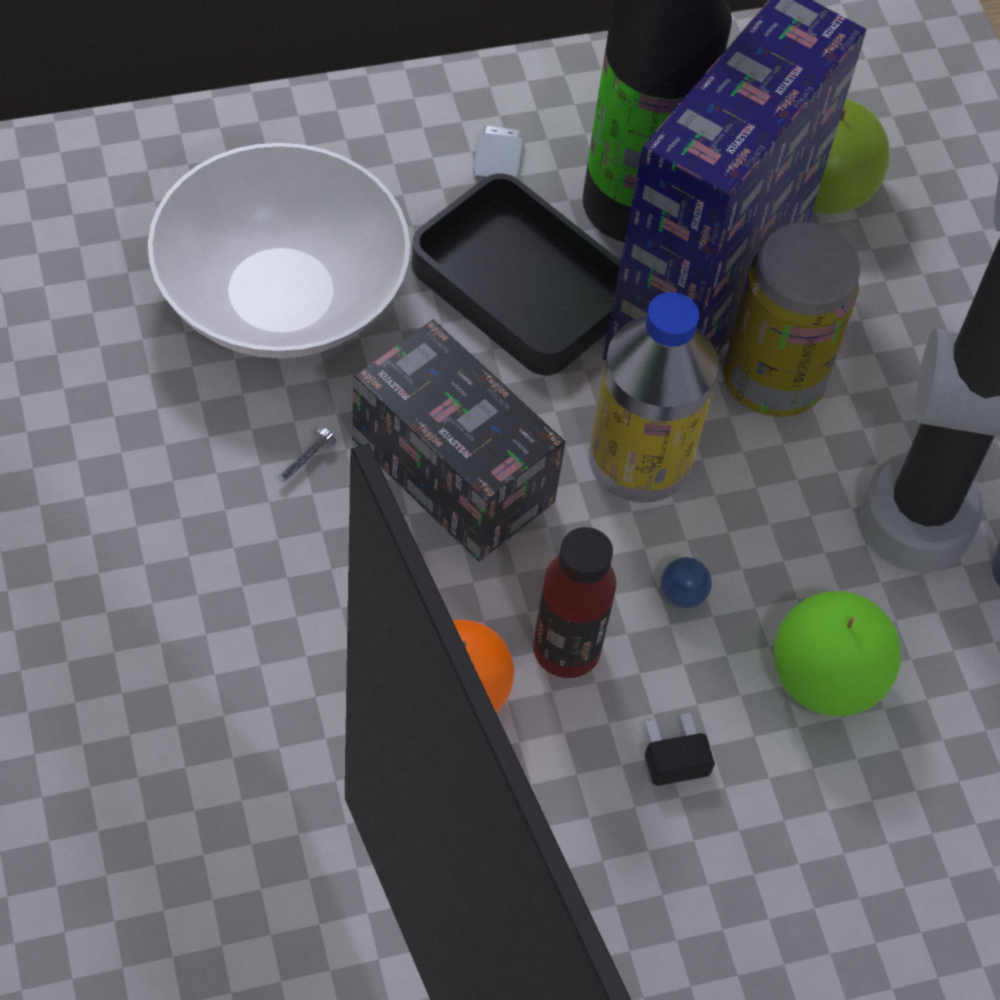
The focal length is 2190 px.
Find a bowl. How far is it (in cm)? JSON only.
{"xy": [279, 249], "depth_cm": 148.8}
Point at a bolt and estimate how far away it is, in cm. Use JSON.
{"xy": [321, 442], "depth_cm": 140.4}
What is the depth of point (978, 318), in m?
1.206
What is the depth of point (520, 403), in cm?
135.2
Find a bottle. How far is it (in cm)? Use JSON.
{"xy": [653, 402], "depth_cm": 131.2}
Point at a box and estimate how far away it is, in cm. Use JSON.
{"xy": [456, 439], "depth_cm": 133.5}
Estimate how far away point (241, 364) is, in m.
1.442
